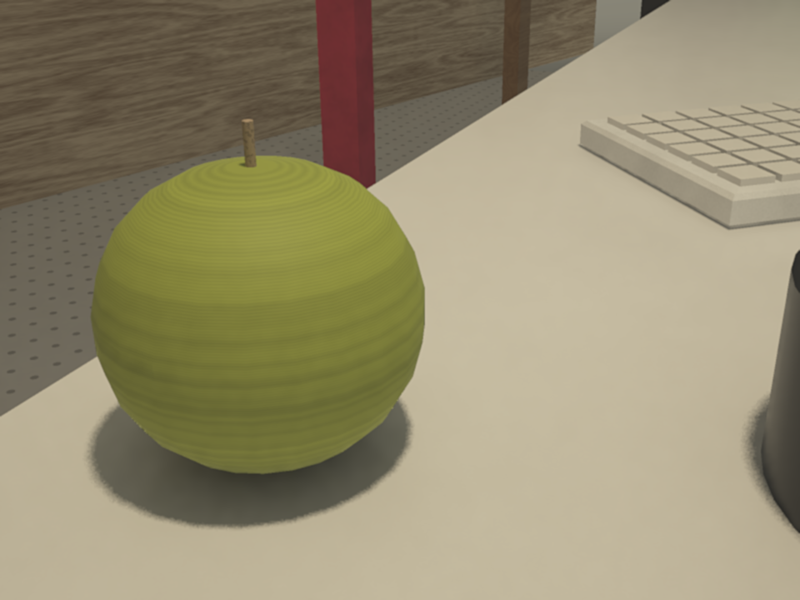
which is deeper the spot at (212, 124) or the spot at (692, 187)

spot at (212, 124)

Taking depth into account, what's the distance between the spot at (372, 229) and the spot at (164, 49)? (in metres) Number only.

3.022

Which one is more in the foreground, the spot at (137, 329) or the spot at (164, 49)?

spot at (137, 329)

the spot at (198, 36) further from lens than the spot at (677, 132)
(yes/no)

Yes

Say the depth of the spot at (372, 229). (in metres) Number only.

0.207

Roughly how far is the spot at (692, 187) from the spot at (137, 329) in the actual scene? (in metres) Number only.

0.270

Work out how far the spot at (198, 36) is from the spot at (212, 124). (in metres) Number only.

0.296

